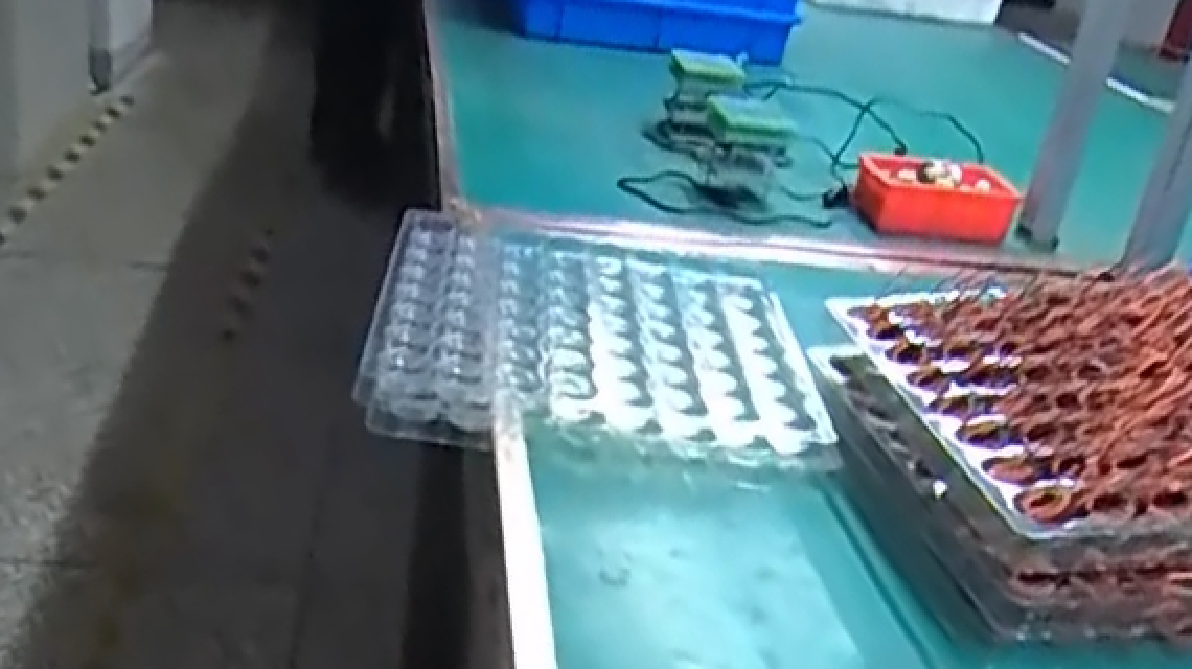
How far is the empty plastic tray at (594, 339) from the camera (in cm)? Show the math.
Endpoints: (364, 345), (836, 434)
Real size ≈ 34.1 cm
Apparent size = √((836 - 364)² + (434 - 345)²) = 480 px
Focal length ≈ 1200 px
Depth = focal length × real size / apparent size = 1200 × 34.1 / 480 = 85.2 cm
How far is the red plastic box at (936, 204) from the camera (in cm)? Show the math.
Endpoints: (851, 191), (1019, 208)
Real size ≈ 17.2 cm
Apparent size = √((1019 - 851)² + (208 - 191)²) = 169 px
Depth = focal length × real size / apparent size = 1200 × 17.2 / 169 = 122.1 cm
